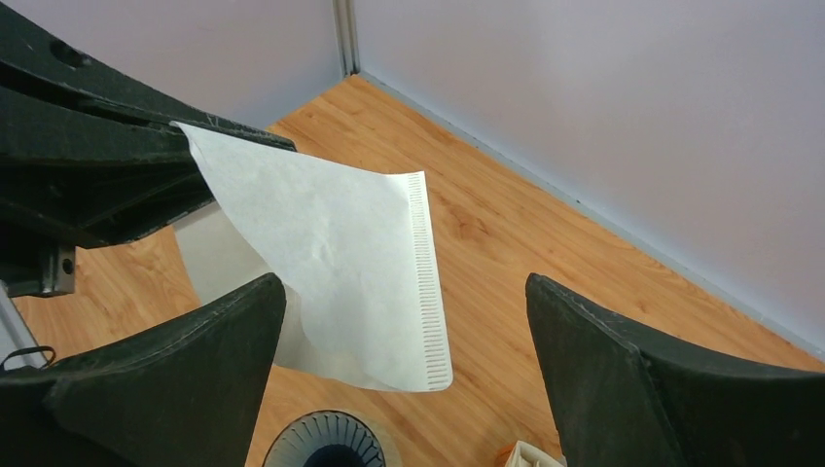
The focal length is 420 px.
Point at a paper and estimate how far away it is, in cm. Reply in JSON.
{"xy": [319, 221], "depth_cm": 15.3}
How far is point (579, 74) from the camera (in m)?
0.581
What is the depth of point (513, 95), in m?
0.682
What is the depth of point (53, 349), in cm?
55.9
